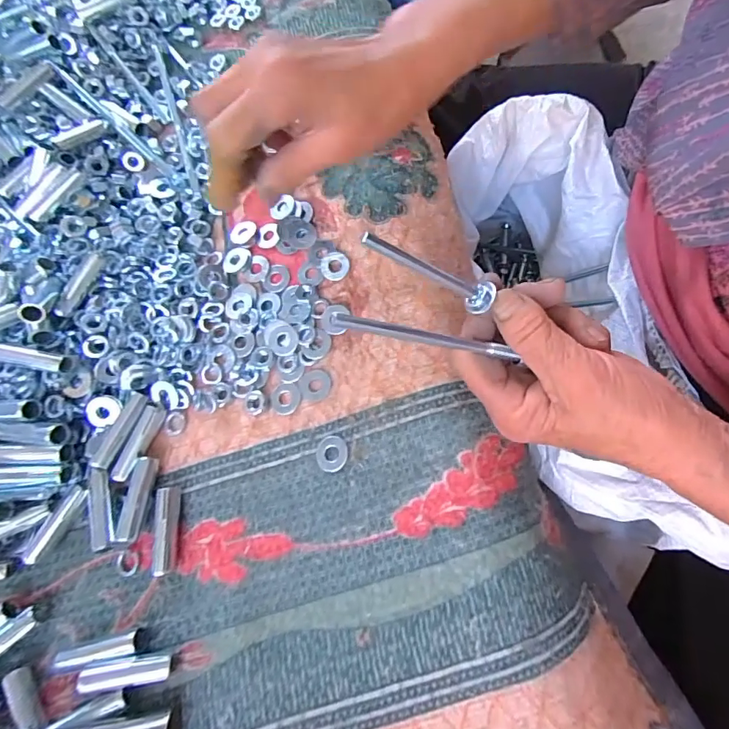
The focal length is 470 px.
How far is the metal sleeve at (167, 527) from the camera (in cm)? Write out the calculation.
Opposite edges: (169, 486), (162, 577)
Real size ≈ 4.9 cm
Apparent size = √((169 - 162)² + (577 - 486)²) = 91 px
Distance = focal length · real size / apparent size = 470 · 4.9 / 91 = 25.3 cm
